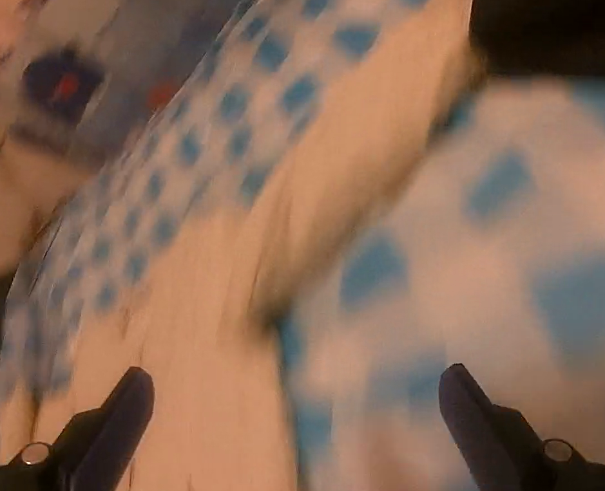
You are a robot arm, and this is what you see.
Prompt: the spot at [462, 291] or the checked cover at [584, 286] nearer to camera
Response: the checked cover at [584, 286]

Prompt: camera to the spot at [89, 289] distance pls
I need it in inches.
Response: 29.6 in

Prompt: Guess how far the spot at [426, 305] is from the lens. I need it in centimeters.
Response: 23.2 cm

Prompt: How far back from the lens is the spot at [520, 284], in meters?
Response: 0.188 m

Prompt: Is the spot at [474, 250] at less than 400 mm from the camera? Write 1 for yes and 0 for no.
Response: 1

